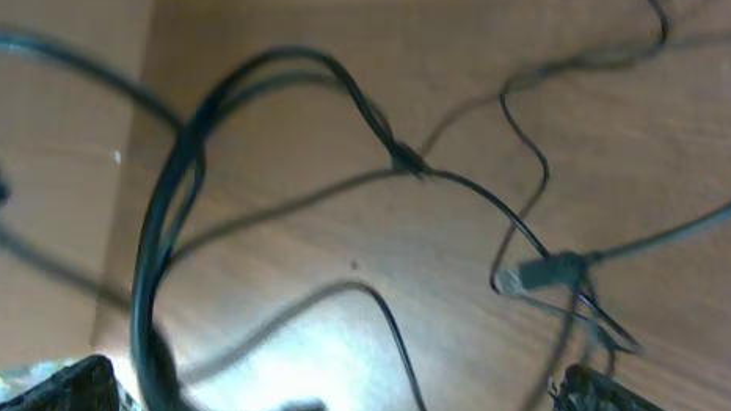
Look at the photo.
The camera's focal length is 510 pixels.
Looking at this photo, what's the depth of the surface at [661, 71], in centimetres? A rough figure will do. 36
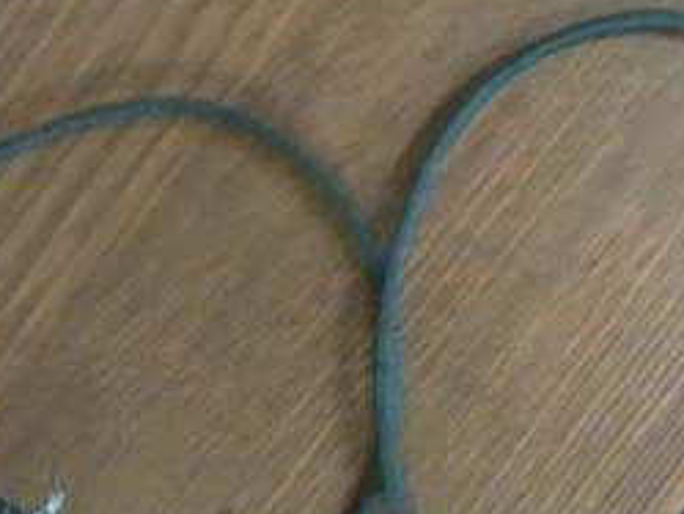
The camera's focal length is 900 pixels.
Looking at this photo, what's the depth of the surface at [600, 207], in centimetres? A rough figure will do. 19
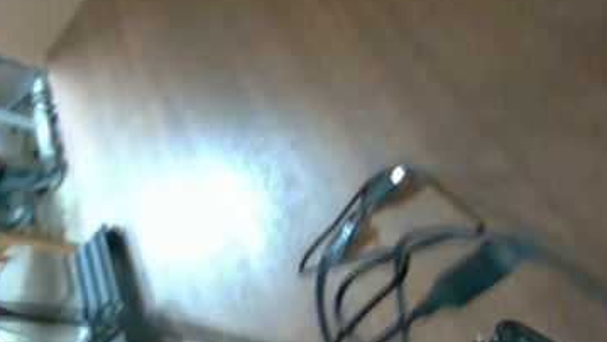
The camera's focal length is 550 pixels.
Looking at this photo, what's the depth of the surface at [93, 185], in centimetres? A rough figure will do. 63
